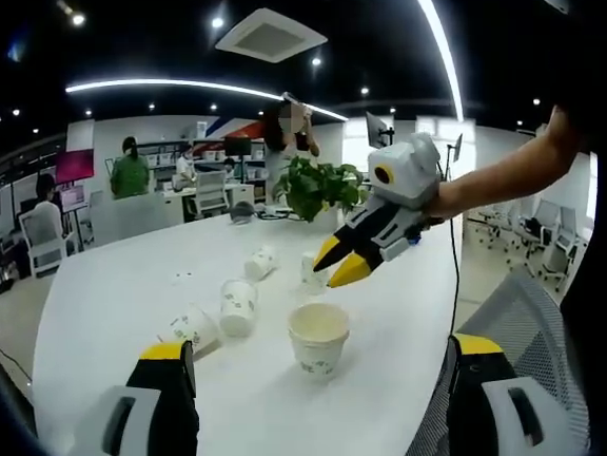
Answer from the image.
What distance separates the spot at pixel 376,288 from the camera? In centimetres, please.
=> Approx. 49 cm
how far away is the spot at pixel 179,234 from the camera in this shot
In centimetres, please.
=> Approx. 90 cm
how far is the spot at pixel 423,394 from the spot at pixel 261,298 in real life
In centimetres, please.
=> Approx. 36 cm
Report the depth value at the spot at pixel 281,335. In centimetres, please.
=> Approx. 35 cm
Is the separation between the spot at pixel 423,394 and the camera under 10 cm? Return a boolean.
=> False
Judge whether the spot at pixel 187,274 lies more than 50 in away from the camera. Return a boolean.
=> False
